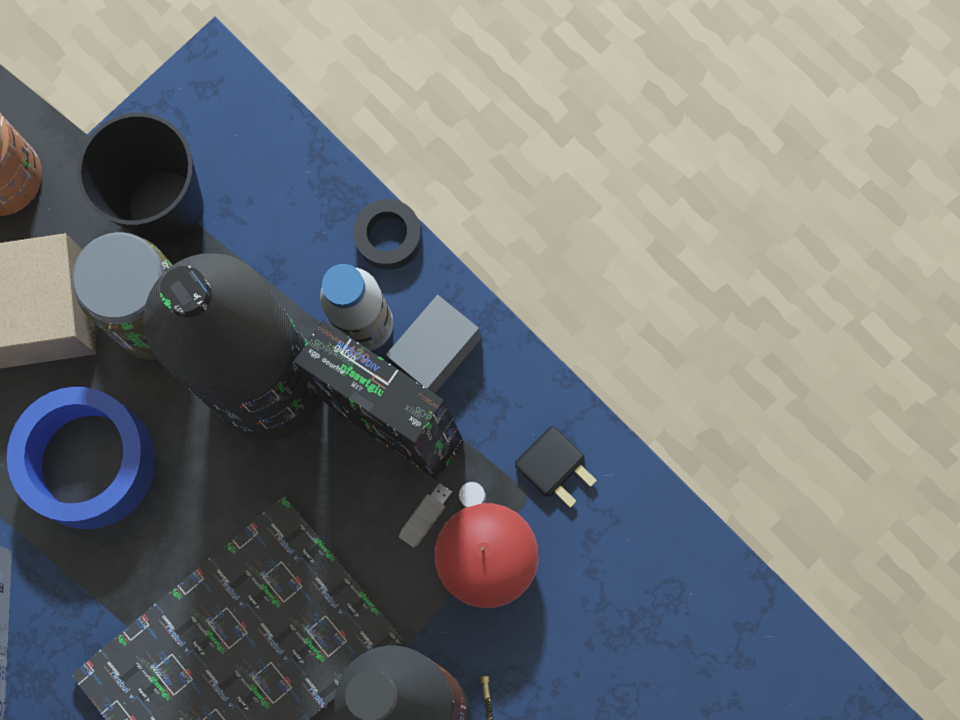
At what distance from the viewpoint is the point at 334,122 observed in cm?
245.8

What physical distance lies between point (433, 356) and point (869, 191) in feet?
3.235

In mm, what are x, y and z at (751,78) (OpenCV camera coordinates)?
(321, -333, 2432)

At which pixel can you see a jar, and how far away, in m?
(119, 286), 1.485 m

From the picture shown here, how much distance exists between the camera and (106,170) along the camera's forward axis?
62.21 inches

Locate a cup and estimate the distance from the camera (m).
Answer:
(142, 177), 1.632 m

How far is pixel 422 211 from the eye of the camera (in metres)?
2.427

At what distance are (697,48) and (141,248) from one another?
111.7 centimetres

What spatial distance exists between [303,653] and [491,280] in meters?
0.932

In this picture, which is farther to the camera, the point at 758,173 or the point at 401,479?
the point at 758,173

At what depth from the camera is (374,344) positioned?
1.585 metres

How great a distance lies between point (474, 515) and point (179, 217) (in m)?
0.320

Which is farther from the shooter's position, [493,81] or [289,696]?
[493,81]

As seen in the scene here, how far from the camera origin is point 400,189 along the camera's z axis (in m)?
2.435

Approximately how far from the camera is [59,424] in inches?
62.89

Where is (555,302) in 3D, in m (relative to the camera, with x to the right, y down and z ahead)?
(0.088, -0.067, 2.393)

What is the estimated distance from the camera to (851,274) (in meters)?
2.374

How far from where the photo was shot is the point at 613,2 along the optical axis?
246.4 cm

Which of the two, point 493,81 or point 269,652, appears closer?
point 269,652
